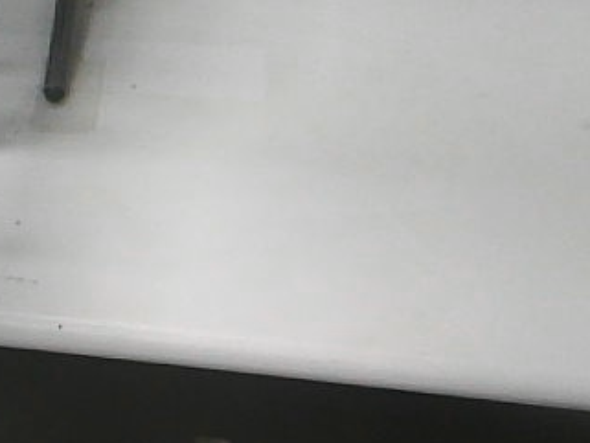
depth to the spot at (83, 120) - 0.41 m.
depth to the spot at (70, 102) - 0.41 m.
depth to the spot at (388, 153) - 0.41 m.
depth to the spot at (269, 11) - 0.44 m.
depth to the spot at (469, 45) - 0.44 m.
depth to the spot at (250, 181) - 0.40 m.
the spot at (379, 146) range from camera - 0.41 m.
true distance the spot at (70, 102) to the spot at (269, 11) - 0.11 m.
